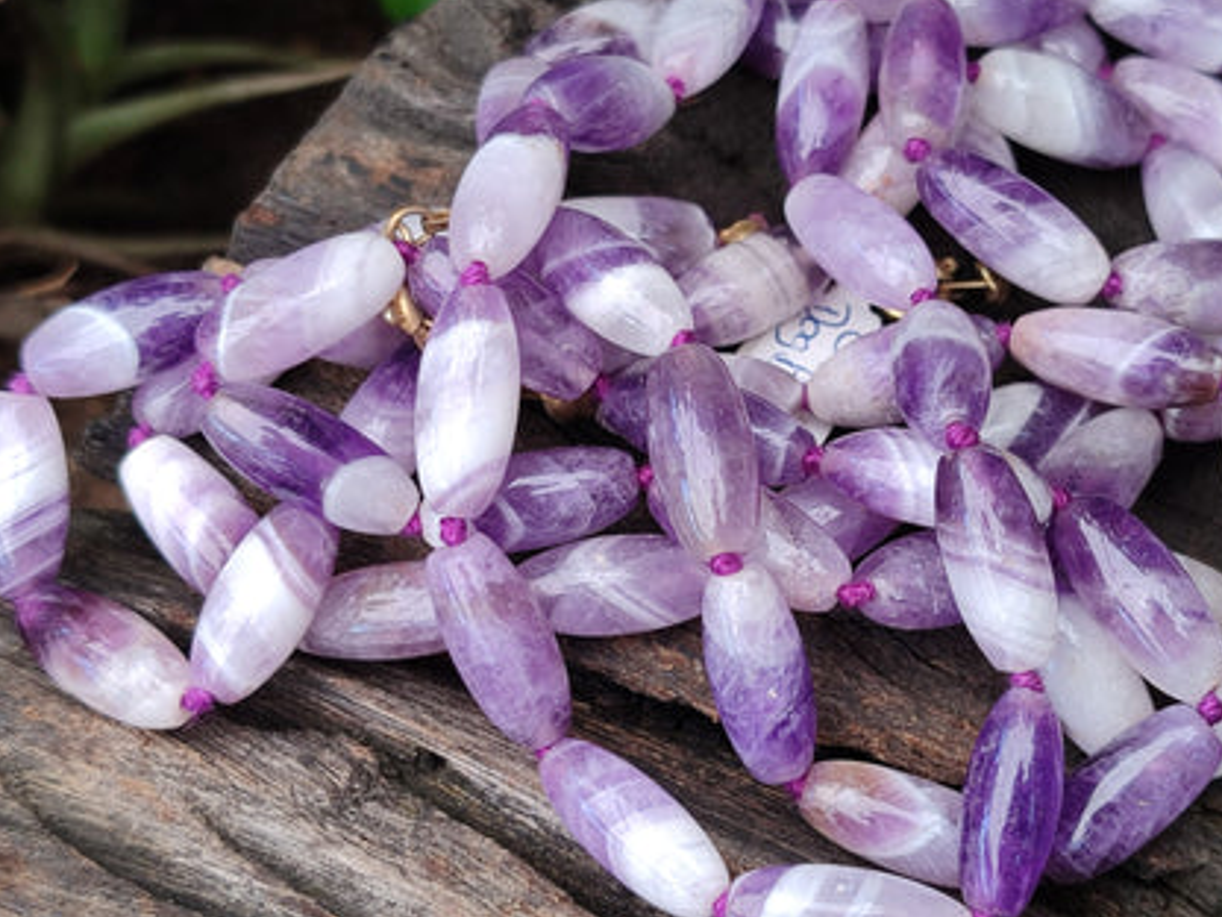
Operator: The chevron amethyst bead @ (118, 333) to point (389, 706), how far?
Robot: 5.2 cm
Operator: Report the point-to-point distance between point (304, 489) and point (1155, 789).
Robot: 9.5 cm
Operator: How far is the chevron amethyst bead @ (118, 333) from me, looking through this camera?
Robot: 31.2 cm
Operator: please estimate depth for point (304, 489)
Robot: 30.0 cm
Operator: Point (1155, 789) — depth?
Robot: 28.9 cm
Operator: the depth at point (389, 706)?
Robot: 30.1 cm
Operator: distance from camera to point (248, 559)?
Robot: 29.7 cm
